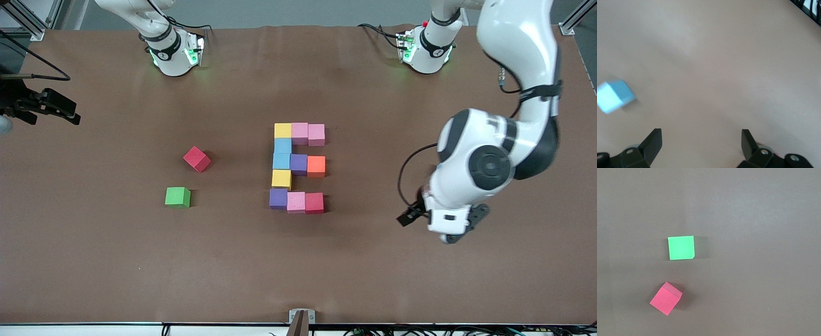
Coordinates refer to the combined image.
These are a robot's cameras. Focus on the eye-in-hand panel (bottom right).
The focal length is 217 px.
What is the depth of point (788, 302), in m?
0.65
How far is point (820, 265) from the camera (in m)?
0.63
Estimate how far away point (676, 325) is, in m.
0.66
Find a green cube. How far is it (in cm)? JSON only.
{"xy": [681, 248], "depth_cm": 56.6}
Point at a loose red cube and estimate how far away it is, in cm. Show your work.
Location: (666, 298)
Edge pixels: (658, 309), (674, 287)
Size in the image = √((674 − 658)² + (309 − 287)²) = 27 px
True size ≈ 7.6 cm
Depth = focal length × true size / size in the image = 217 × 7.6 / 27 = 61.1 cm
